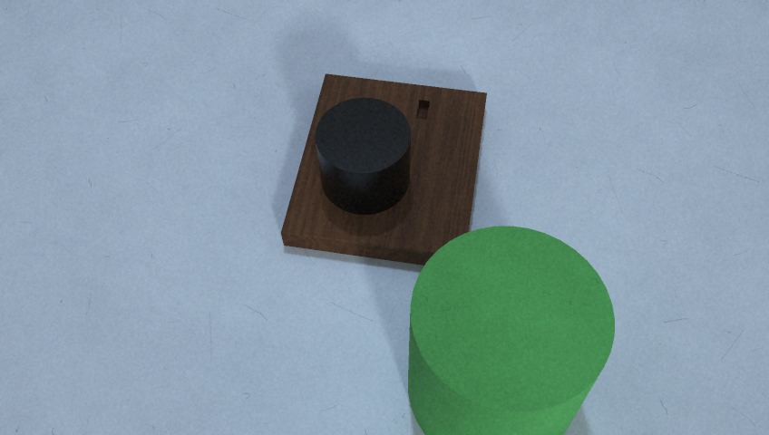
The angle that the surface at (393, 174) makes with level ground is 90 deg.
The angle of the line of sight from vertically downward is 32 deg.
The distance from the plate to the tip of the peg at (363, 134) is 25 mm.
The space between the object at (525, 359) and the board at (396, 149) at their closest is 16 mm.
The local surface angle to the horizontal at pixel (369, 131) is 0 deg.
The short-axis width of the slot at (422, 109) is 4 mm.
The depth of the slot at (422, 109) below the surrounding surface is 4 mm.
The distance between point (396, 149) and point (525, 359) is 89 mm.
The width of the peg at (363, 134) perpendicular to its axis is 32 mm.
